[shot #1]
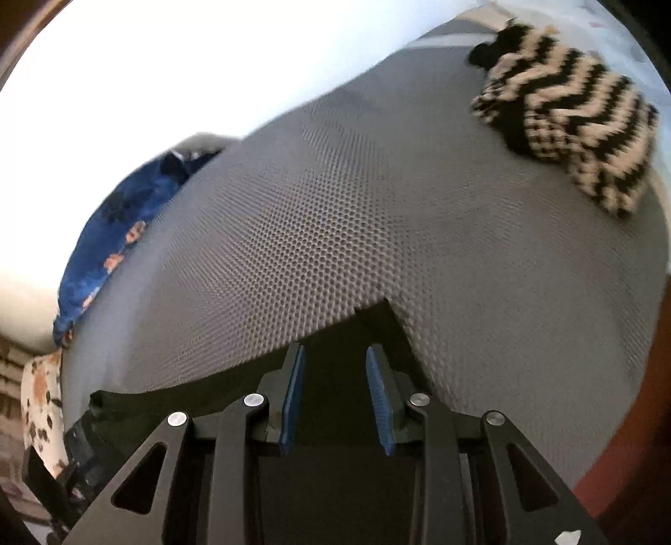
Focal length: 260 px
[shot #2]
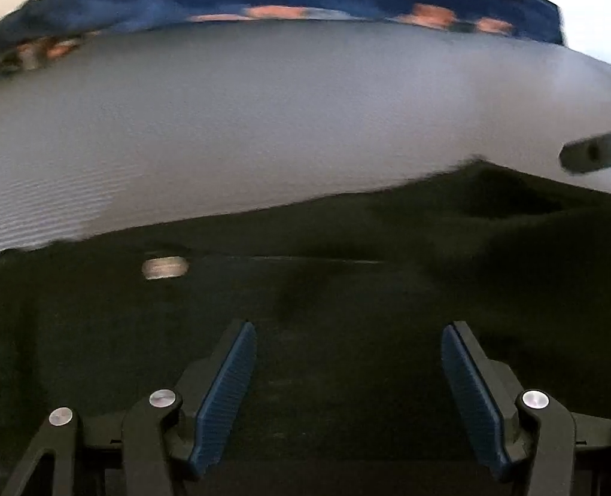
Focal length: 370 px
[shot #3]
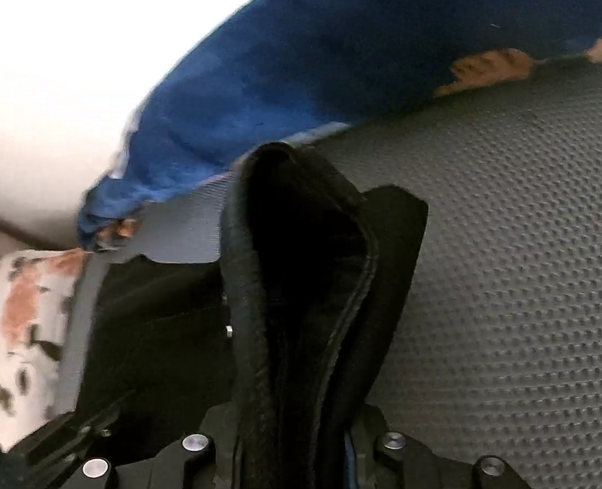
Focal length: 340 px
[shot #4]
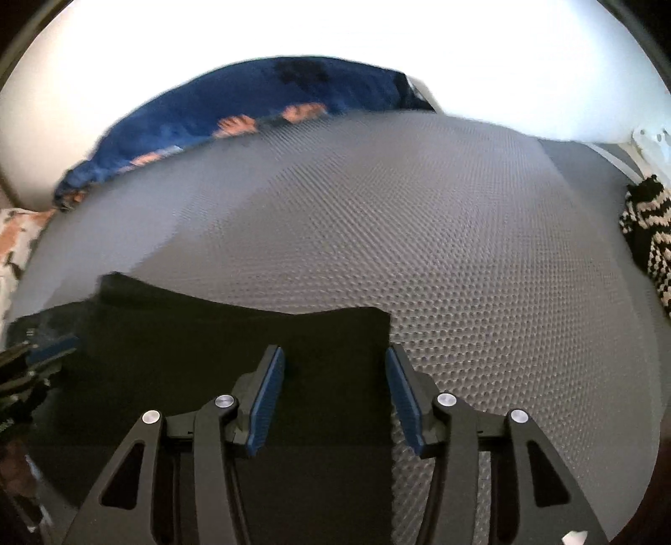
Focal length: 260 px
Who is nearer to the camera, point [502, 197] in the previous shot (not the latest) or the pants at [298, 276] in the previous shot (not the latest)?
the pants at [298, 276] in the previous shot (not the latest)

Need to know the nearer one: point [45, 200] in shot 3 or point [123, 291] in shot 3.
point [123, 291] in shot 3

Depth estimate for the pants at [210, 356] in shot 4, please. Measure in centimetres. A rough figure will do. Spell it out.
thirteen centimetres

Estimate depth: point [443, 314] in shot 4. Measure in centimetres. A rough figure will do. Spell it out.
fourteen centimetres

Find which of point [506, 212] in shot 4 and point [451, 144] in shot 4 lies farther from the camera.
point [451, 144] in shot 4

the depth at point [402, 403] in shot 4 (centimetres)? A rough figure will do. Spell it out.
eight centimetres

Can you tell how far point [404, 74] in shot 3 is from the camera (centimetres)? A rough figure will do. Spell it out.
eighteen centimetres

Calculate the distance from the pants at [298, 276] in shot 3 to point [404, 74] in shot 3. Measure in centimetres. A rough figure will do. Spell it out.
fifteen centimetres

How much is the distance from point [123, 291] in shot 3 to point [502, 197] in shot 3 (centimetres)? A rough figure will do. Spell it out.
twenty-five centimetres

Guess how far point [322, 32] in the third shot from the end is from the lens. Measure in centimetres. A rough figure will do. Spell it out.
thirty-six centimetres

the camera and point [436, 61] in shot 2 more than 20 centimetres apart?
yep

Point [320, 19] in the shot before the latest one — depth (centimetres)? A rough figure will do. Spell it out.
eighteen centimetres

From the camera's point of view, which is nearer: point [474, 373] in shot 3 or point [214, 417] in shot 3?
point [214, 417] in shot 3

